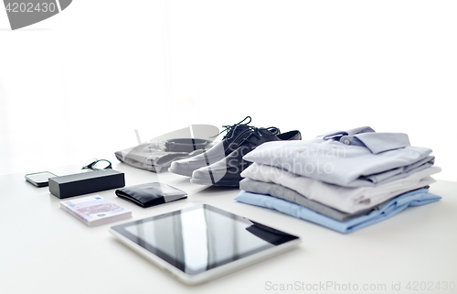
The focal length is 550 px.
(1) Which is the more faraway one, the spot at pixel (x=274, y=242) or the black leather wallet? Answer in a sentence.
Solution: That's the black leather wallet.
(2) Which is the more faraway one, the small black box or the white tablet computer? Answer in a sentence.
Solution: That's the small black box.
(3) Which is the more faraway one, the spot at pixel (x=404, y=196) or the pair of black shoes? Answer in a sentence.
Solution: That's the pair of black shoes.
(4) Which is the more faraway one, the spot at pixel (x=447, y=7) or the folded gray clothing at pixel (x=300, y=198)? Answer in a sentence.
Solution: That's the spot at pixel (x=447, y=7).
